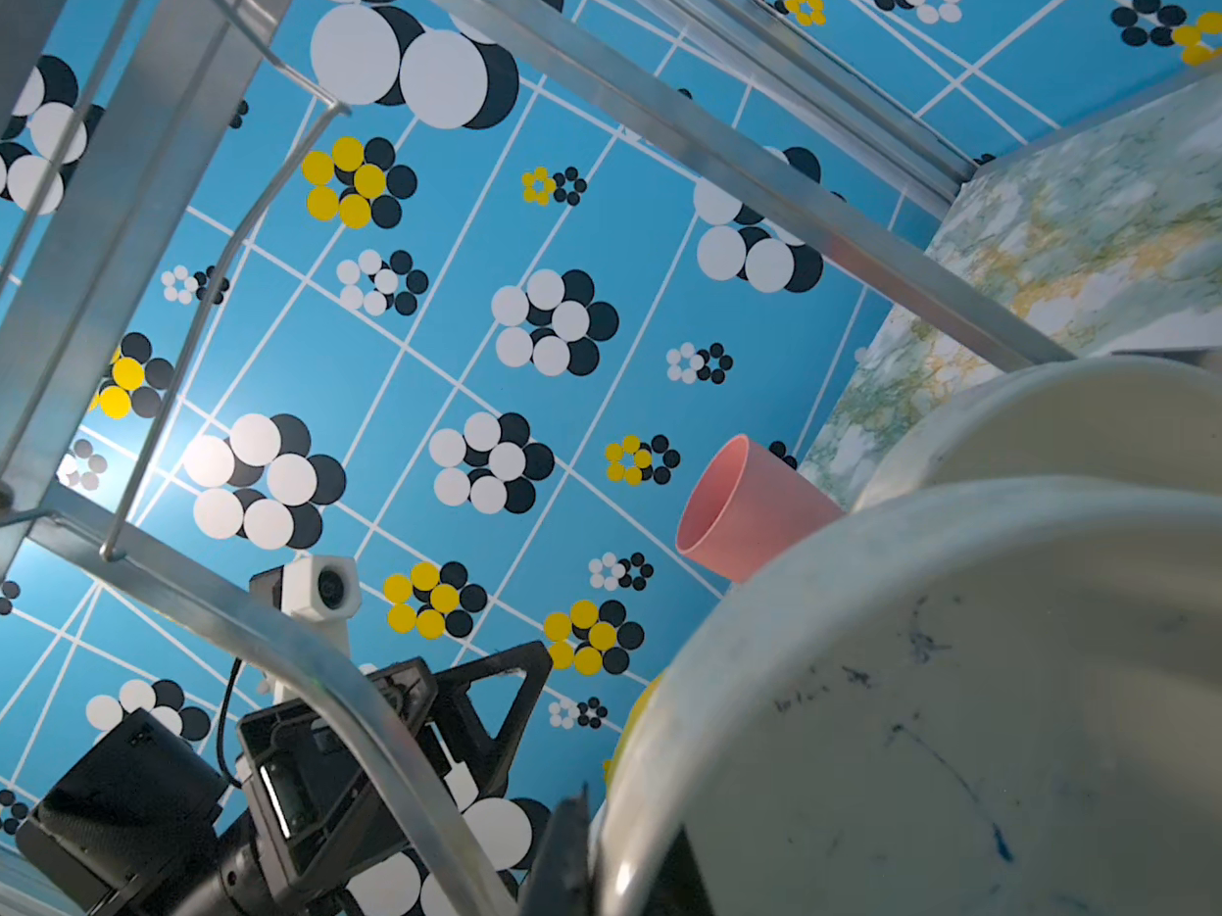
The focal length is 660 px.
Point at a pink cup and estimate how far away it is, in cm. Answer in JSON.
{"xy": [757, 507], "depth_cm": 37.5}
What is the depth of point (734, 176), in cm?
20.2
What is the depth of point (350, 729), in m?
0.211
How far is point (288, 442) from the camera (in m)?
0.646
